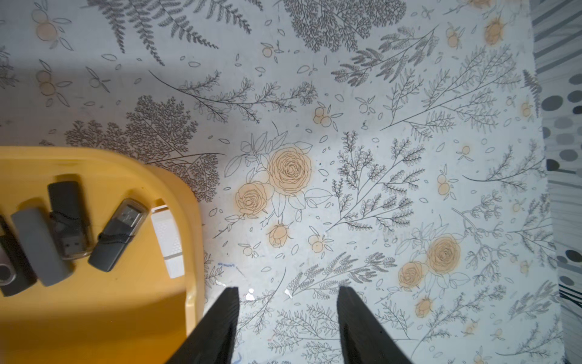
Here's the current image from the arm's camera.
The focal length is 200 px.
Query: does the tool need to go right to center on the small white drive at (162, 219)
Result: no
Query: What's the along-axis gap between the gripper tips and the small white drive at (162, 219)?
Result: Estimated 0.067 meters.
